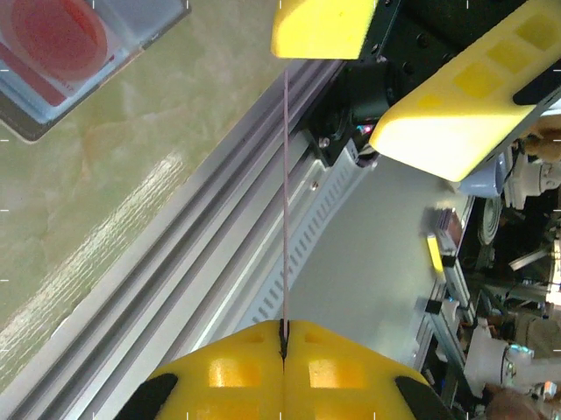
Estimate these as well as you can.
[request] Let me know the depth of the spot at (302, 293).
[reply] 15.7 inches
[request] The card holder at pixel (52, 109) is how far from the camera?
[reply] 7.7 inches
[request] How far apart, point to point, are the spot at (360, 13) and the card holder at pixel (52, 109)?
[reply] 6.9 inches
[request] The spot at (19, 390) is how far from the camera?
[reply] 8.0 inches
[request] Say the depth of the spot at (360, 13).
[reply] 5.3 inches
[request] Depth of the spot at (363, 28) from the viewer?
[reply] 5.6 inches
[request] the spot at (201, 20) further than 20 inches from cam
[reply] no
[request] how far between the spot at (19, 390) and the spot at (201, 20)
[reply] 11.3 inches
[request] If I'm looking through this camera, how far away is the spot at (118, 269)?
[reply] 9.5 inches
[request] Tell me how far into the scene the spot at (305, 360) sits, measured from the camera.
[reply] 2.7 inches
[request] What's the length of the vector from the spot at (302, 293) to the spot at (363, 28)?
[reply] 12.2 inches
